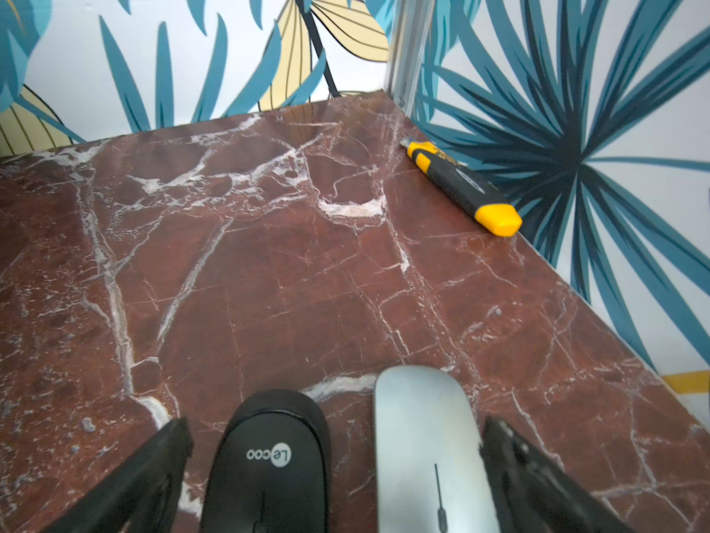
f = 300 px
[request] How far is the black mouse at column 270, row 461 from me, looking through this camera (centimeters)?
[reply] 14.0cm.
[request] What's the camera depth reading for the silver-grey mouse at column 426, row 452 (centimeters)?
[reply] 15.6cm.
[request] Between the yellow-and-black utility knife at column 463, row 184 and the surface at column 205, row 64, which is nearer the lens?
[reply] The yellow-and-black utility knife at column 463, row 184.
